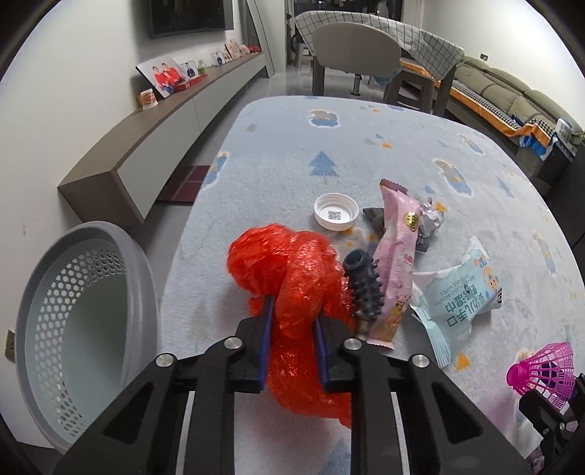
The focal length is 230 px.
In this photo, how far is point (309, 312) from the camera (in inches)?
3.80

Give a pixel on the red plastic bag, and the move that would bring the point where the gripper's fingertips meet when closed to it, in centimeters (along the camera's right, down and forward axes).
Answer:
[292,270], offset (0.0, -2.3, -2.6)

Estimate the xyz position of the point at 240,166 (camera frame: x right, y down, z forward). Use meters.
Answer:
(-0.065, -0.096, 0.258)

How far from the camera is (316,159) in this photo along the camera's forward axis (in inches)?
10.48

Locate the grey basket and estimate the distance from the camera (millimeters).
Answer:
(143,292), 140 millimeters

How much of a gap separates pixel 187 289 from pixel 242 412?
4.01 inches

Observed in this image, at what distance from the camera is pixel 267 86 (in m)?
2.00

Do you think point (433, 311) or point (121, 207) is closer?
point (433, 311)

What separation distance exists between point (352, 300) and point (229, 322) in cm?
8.7

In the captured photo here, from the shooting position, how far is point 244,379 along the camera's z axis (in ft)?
0.20

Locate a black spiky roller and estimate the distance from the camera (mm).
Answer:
[363, 288], 124 mm

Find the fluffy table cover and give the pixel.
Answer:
[329, 146]

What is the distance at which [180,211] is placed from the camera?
32.79 inches

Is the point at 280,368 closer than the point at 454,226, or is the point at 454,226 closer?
the point at 280,368

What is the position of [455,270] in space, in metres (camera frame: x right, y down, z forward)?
(0.115, 0.018, 0.128)

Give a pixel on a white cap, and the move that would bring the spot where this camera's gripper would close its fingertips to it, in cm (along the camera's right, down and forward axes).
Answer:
(335,215), offset (4.0, -6.2, 7.6)

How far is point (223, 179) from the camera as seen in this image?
0.24 m

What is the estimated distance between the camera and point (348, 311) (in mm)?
119

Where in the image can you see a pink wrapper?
[396,255]

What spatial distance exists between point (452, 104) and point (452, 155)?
204.3 centimetres

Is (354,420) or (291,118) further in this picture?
(291,118)

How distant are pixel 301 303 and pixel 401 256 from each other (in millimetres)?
83

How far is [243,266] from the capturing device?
121 mm
